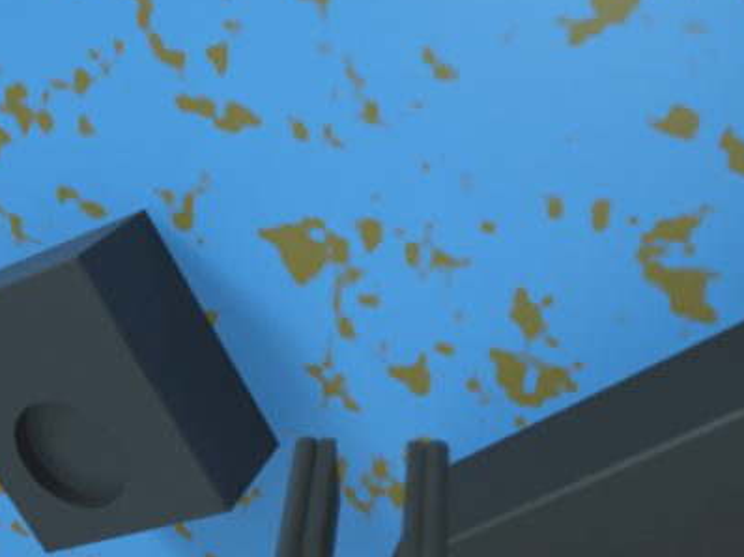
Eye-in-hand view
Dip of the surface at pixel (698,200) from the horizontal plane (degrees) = 0
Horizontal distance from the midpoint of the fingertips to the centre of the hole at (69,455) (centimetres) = 9.8
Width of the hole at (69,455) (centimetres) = 2.8
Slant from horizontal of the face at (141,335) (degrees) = 90
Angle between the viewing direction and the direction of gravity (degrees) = 34
